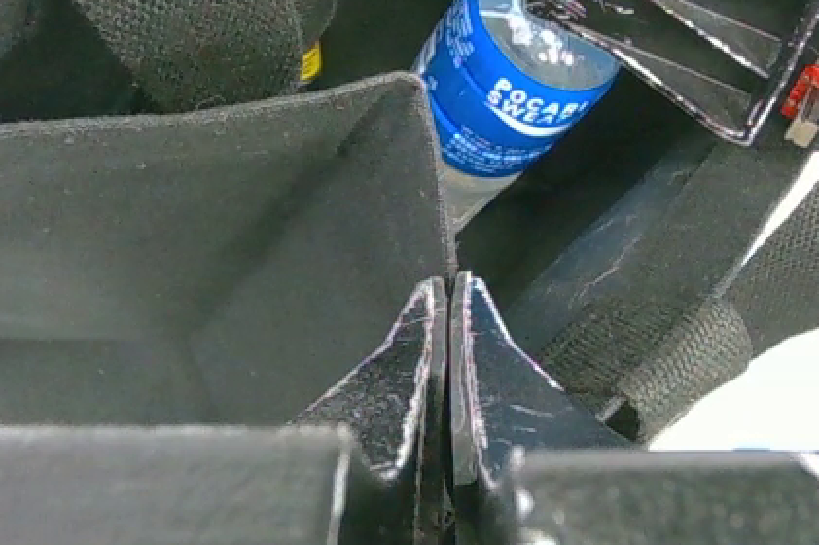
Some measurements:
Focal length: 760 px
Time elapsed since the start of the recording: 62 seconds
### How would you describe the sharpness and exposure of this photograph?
The image is somewhat soft and grainy, with overexposed white areas near the right edge.

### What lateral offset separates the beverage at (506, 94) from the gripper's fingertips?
right: 1.8 cm

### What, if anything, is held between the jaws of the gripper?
Nothing; the jaws are closed

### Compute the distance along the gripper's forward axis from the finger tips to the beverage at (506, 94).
10.9 cm

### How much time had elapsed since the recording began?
A total of 62 seconds had elapsed since the recording began.

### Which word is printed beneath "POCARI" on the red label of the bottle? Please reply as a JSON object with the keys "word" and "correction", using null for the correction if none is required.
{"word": "SWEAT", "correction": "The label is blue, not red."}

